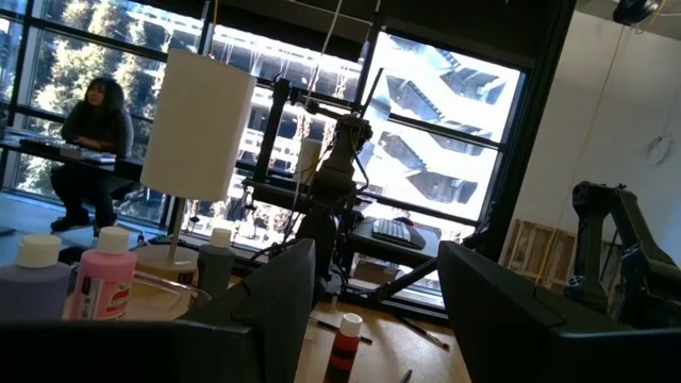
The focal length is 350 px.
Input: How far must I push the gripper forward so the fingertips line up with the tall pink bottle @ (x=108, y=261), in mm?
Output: 207 millimeters
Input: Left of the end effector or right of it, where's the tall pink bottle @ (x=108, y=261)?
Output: left
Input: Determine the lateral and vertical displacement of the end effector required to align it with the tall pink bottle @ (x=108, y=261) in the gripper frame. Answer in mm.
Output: left by 251 millimeters, down by 127 millimeters
